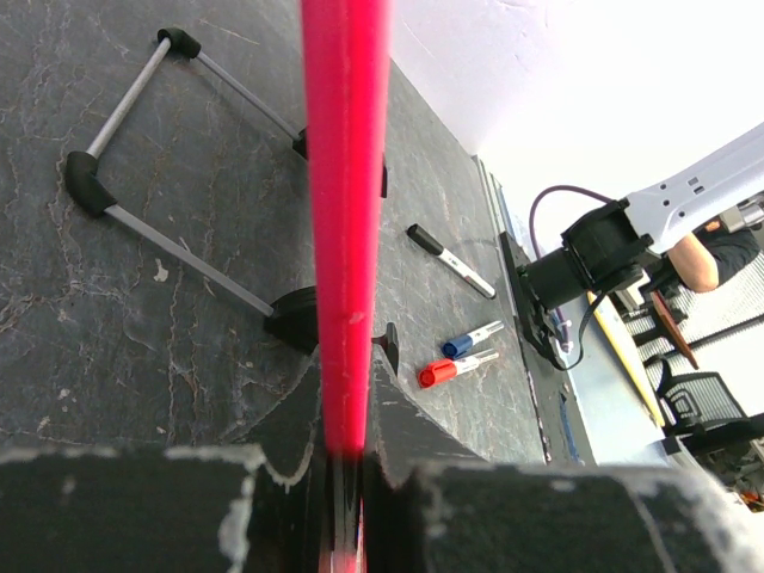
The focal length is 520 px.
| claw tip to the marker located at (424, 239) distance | 30.8 cm |
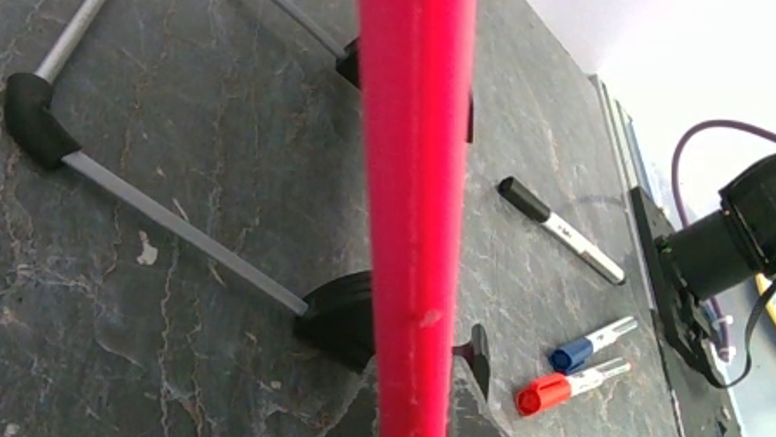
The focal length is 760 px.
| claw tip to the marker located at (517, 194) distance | 30.5 cm |
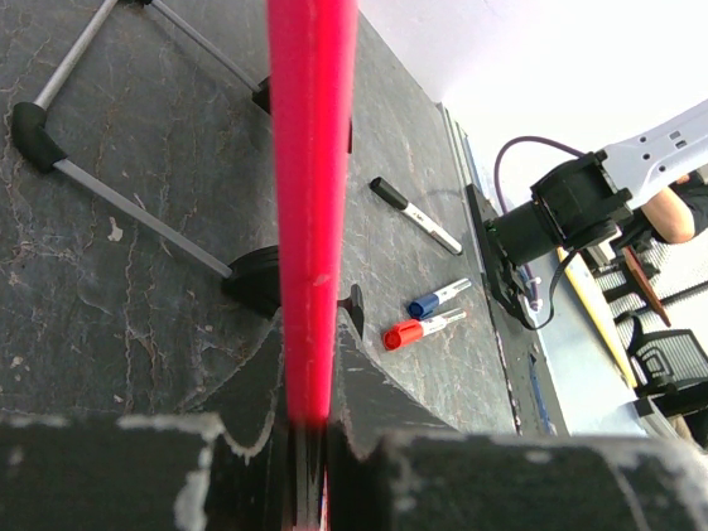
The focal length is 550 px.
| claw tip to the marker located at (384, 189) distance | 30.5 cm |
